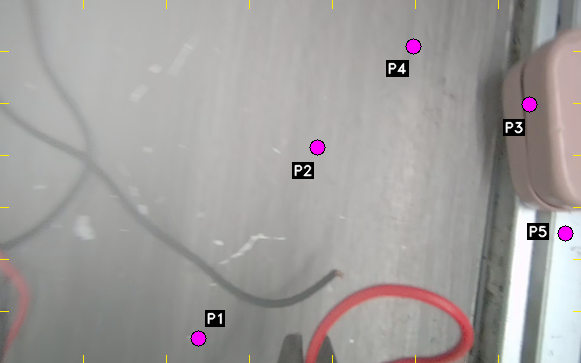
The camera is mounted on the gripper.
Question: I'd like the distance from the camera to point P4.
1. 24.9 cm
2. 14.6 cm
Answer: 2.

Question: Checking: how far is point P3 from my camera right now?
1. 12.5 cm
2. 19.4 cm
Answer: 1.

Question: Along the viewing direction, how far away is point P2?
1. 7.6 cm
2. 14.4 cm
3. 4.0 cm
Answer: 2.

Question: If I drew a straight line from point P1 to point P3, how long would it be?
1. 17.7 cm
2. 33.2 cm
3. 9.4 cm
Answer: 1.

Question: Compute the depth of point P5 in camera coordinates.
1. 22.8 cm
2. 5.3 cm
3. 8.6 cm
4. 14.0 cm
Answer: 4.

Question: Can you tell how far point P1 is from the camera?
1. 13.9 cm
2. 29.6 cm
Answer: 1.

